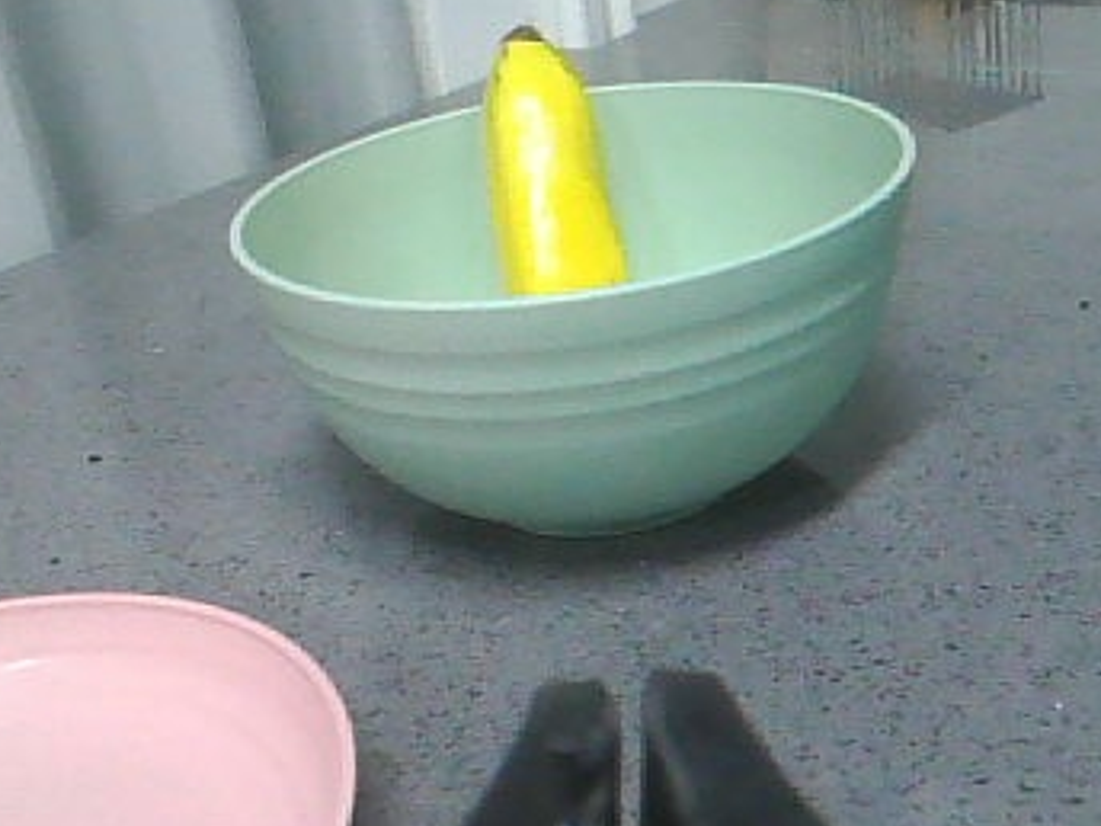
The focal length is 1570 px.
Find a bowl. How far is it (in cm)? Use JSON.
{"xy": [603, 408], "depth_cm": 37.9}
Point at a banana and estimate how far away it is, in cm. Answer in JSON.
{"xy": [555, 216], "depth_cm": 49.6}
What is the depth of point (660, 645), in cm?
40.8
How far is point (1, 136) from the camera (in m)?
0.76
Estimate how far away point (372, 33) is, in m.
0.92
